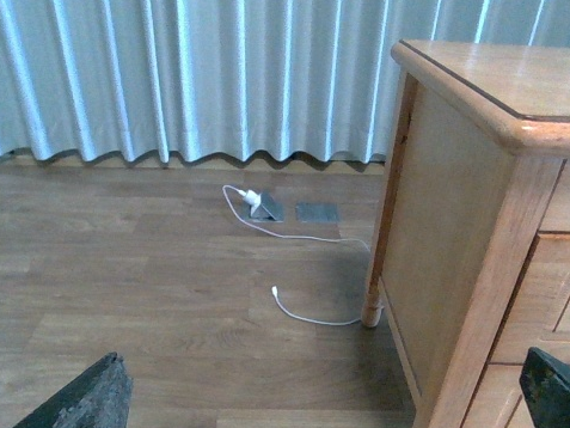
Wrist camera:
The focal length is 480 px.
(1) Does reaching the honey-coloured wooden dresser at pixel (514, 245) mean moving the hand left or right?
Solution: For the honey-coloured wooden dresser at pixel (514, 245), it's right.
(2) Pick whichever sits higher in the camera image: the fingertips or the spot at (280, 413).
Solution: The fingertips are higher in the camera image.
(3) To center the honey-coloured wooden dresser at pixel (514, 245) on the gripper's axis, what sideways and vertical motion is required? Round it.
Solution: The sideways and vertical offset from the gripper's axis to the honey-coloured wooden dresser at pixel (514, 245) is 8 in to the right and 4 in down.
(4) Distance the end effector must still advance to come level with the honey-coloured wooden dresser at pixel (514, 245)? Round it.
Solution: Approximately 11 in.
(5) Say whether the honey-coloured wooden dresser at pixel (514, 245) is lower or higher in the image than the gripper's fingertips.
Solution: In the image, the honey-coloured wooden dresser at pixel (514, 245) appears higher than the gripper's fingertips.
